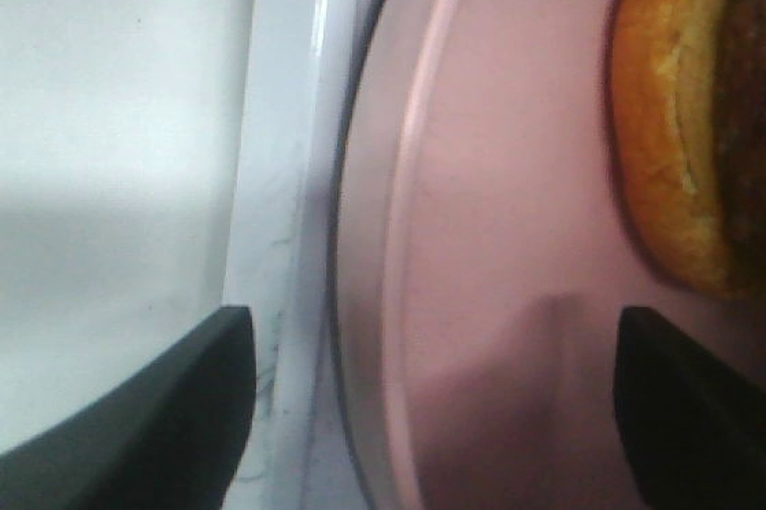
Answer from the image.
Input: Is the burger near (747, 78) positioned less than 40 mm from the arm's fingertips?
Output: no
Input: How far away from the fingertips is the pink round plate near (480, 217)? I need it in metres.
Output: 0.03
